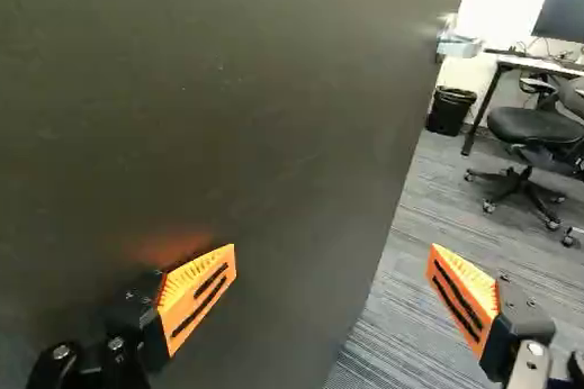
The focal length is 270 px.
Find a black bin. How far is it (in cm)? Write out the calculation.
Position in the image: (450, 112)
Edge pixels: (444, 134), (457, 89)
Apparent size = √((457 − 444)² + (134 − 89)²) = 47 px
Physical size ≈ 43.2 cm
Depth = focal length × physical size / apparent size = 270 × 43.2 / 47 = 248.2 cm
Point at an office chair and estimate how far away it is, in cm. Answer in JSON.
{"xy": [547, 124], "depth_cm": 150.8}
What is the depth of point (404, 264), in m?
1.307
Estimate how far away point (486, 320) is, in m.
0.116
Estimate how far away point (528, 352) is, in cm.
10.0
